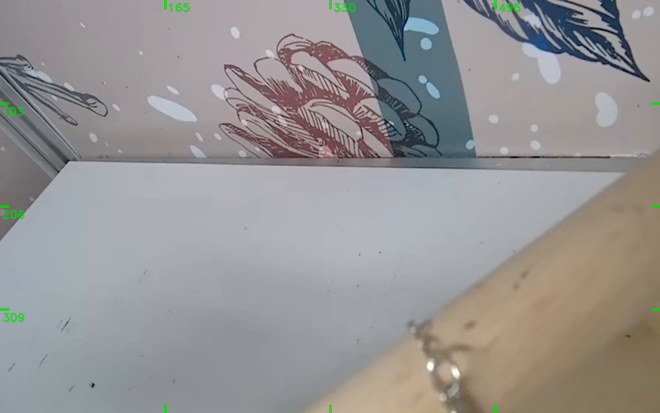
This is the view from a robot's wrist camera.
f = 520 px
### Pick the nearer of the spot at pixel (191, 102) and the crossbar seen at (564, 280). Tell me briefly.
The crossbar seen at (564, 280), it seems.

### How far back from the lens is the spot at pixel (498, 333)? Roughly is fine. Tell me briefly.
Estimated at 7 cm.

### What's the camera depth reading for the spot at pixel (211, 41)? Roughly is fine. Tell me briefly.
Estimated at 55 cm.

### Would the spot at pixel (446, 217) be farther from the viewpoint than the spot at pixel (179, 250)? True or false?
False

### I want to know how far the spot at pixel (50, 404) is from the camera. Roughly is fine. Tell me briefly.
Looks like 47 cm.

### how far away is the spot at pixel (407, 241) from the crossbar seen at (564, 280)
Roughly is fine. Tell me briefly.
Just about 36 cm.

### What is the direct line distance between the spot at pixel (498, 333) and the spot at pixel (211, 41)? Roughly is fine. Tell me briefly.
My estimate is 52 cm.

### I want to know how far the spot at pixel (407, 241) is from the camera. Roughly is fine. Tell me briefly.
It's about 42 cm away.

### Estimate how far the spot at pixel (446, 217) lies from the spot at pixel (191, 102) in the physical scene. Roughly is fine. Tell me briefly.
The distance is about 35 cm.

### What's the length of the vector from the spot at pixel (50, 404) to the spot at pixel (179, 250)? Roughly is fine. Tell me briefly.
Looks like 17 cm.

